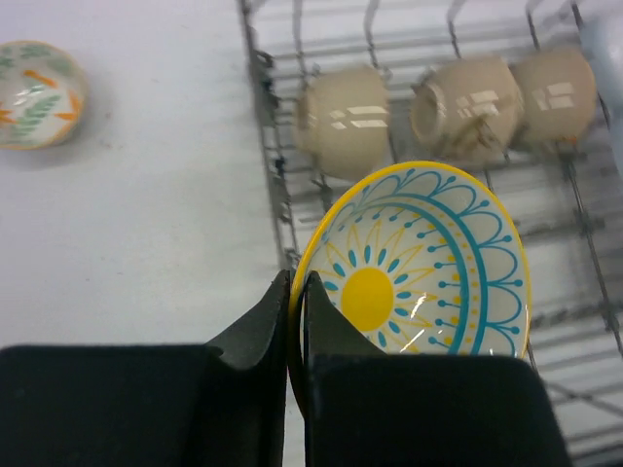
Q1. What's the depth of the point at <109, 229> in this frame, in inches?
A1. Looks like 17.1 inches.

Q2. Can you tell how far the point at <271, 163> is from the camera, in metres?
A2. Depth: 0.458 metres.

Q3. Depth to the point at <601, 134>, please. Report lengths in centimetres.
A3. Around 46.5 centimetres.

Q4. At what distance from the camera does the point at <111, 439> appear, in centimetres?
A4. I'd say 2.9 centimetres.

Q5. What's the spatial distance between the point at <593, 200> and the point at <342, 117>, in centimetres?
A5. approx 35.0 centimetres

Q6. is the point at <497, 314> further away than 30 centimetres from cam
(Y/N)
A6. N

